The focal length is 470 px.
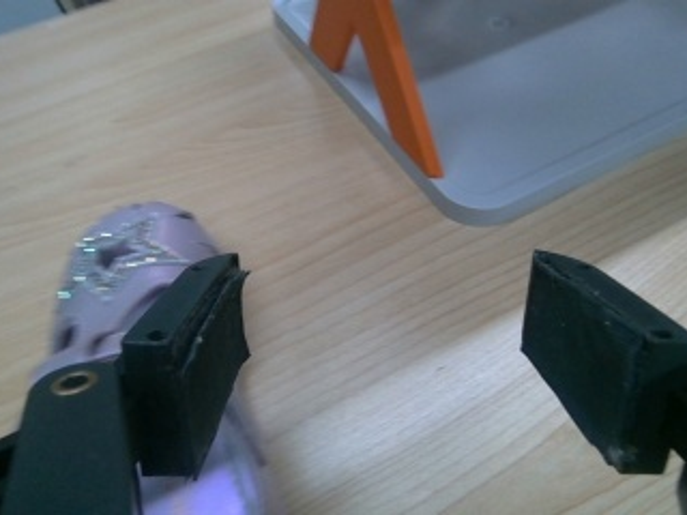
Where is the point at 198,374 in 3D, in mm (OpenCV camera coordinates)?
(-23, 19, 74)

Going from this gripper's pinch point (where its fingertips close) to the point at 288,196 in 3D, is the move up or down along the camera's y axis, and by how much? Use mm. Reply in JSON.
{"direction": "up", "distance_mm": 40}

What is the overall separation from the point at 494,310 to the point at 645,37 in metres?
0.21

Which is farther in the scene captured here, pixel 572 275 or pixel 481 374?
pixel 481 374

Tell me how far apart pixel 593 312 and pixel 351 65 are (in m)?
0.25

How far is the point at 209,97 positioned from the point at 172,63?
0.187 ft

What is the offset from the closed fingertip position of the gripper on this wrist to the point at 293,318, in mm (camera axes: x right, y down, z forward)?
(-30, 19, 89)

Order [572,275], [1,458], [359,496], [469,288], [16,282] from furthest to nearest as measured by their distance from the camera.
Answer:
[16,282]
[469,288]
[359,496]
[572,275]
[1,458]

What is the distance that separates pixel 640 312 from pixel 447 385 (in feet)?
0.37

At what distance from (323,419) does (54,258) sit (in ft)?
0.54

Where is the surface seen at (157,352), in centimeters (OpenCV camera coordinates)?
(-2.7, 1.4, 6.7)

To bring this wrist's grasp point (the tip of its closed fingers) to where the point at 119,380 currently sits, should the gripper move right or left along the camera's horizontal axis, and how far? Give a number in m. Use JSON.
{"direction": "left", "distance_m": 0.041}

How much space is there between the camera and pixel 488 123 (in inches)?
9.77

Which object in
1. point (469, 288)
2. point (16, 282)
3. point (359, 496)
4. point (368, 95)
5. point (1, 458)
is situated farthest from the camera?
point (368, 95)

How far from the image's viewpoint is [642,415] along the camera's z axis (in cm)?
7.1

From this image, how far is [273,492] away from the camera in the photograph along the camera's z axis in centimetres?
16.4

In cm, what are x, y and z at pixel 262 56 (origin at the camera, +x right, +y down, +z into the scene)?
(-5.6, -14.0, 32.3)

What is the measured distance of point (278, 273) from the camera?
0.713 feet

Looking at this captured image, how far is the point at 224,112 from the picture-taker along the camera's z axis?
11.46 inches

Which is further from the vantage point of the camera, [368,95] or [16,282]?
[368,95]

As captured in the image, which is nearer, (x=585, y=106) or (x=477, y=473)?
(x=477, y=473)

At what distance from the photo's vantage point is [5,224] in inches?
10.02

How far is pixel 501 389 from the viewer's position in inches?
6.96

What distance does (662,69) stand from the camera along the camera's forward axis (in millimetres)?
260

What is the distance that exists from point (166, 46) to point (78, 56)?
0.07 meters

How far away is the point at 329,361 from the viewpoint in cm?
19.0

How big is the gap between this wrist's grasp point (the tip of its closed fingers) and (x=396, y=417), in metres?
0.08
